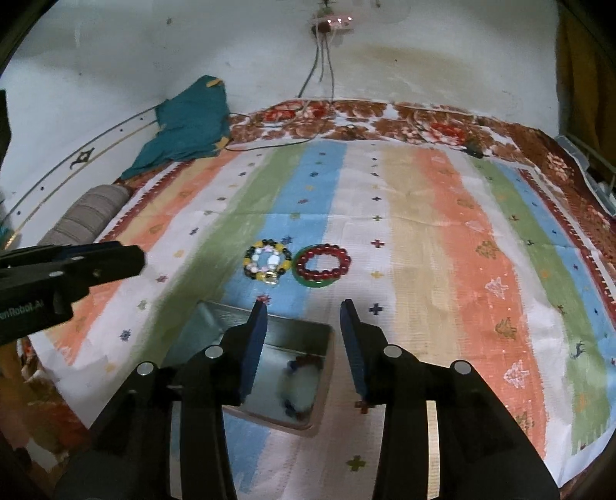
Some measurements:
In this image, is the surface at (233, 400) over 3.3 centimetres away from the camera?
[1] No
[2] Yes
[2] Yes
Need depth of the surface at (335, 304) from the camera.
[1] 12.7 centimetres
[2] 8.6 centimetres
[3] 28.1 centimetres
[4] 18.9 centimetres
[3] 28.1 centimetres
Find the depth of the surface at (124, 250).
[1] 10.7 centimetres
[2] 19.5 centimetres
[3] 35.5 centimetres
[4] 5.9 centimetres
[1] 10.7 centimetres
Which is closer to the camera if you compare the surface at (308, 305) and the surface at (168, 158)?
[1] the surface at (168, 158)
[2] the surface at (308, 305)
[2] the surface at (308, 305)
What distance separates the surface at (188, 222) from the camera?
[1] 30.3 centimetres
[2] 44.7 centimetres
[2] 44.7 centimetres
Report the point-to-point distance between the surface at (174, 354) and the surface at (335, 304).
[1] 19.0 centimetres
[2] 35.4 centimetres
[1] 19.0 centimetres
